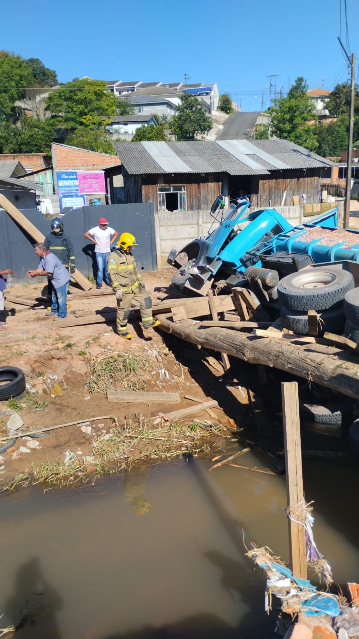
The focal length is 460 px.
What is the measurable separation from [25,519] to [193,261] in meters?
5.95

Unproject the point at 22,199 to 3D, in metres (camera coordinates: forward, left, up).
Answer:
(21.95, 7.49, 5.73)

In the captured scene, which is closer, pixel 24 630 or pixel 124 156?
pixel 24 630

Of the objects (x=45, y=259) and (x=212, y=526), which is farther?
(x=45, y=259)

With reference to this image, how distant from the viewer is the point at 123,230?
13.4 m

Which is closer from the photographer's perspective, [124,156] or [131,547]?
[131,547]

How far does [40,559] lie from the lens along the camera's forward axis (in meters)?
4.54

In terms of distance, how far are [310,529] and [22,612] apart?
2616mm

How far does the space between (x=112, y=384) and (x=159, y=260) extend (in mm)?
7822

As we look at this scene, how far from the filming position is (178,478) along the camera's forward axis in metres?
5.76

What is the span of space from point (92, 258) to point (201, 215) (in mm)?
4049

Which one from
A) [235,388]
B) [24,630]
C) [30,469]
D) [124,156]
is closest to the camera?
[24,630]

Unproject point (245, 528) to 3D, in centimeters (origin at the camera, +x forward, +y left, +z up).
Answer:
(493, -71, -224)

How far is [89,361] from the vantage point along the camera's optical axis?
7.38 meters

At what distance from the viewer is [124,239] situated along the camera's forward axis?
7.53 metres

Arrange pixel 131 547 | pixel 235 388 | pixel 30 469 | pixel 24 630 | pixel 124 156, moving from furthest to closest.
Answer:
pixel 124 156 > pixel 235 388 > pixel 30 469 > pixel 131 547 > pixel 24 630

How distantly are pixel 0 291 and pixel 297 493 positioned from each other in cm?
674

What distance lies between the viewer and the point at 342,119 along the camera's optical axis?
51500 mm

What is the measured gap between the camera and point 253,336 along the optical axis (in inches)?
249

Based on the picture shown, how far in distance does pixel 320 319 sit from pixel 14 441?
14.1 ft

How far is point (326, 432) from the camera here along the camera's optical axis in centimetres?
638

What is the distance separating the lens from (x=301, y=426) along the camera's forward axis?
6594mm

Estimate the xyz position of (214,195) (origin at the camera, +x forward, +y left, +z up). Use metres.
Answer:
(21.38, -1.61, 5.74)
